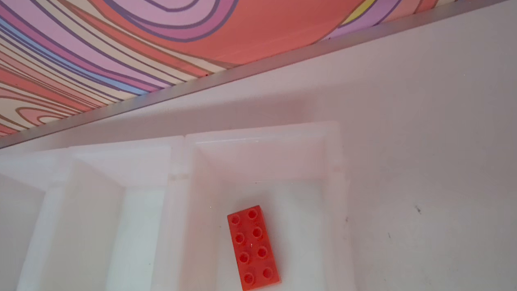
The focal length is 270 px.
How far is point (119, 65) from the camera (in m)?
0.359
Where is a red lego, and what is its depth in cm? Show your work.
Location: (254, 248)
Opposite edges: (234, 253), (270, 244)
Apparent span = √((270 − 234)² + (253 − 244)²) = 37 px
Actual span ≈ 3.2 cm
Depth = focal length × actual span / apparent span = 270 × 3.2 / 37 = 23.4 cm
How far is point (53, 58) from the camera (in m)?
0.343
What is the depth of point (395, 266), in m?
0.222
